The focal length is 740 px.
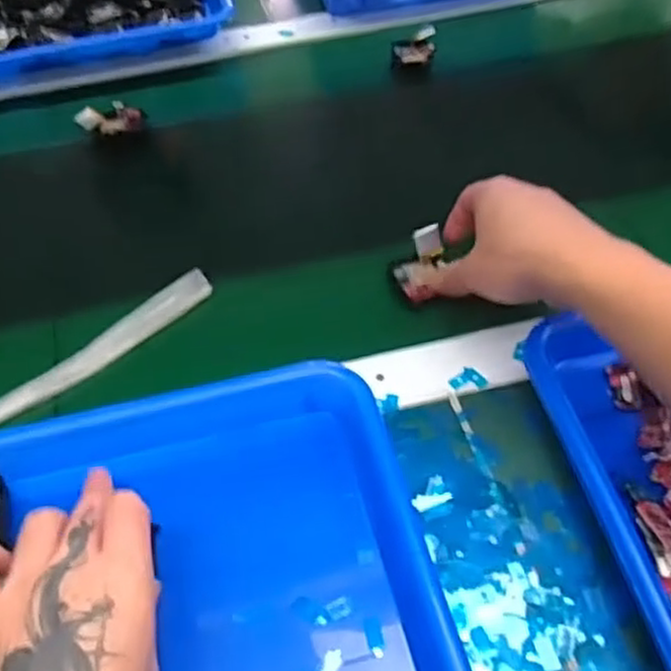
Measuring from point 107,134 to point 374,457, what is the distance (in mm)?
397

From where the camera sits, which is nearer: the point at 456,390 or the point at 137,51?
the point at 456,390

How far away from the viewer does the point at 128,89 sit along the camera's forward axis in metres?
0.706

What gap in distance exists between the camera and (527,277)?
15.44 inches

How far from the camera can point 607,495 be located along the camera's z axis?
0.371 meters

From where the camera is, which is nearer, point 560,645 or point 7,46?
point 560,645

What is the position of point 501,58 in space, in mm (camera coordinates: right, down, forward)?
(171, -287, 762)

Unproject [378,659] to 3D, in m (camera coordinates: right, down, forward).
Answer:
(0.020, 0.152, 0.351)

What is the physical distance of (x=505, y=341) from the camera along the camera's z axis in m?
0.467

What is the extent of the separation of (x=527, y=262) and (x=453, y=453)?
11.5 cm

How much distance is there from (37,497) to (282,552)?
0.140 meters

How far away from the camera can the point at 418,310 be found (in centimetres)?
49.0

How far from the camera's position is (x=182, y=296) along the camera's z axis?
499 mm

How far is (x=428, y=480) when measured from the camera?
1.338 feet

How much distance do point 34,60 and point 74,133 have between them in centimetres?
10.3

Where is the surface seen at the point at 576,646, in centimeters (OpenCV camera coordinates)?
(11.3, 14.6, 35.5)

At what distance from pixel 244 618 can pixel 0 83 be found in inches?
21.55

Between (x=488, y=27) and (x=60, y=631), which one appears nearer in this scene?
(x=60, y=631)

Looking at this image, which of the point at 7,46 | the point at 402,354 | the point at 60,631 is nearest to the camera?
the point at 60,631

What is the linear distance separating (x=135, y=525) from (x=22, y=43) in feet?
1.737

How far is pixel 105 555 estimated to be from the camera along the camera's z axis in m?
0.313

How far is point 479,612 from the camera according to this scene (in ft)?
1.199

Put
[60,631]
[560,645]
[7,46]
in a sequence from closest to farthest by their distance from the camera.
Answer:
[60,631], [560,645], [7,46]
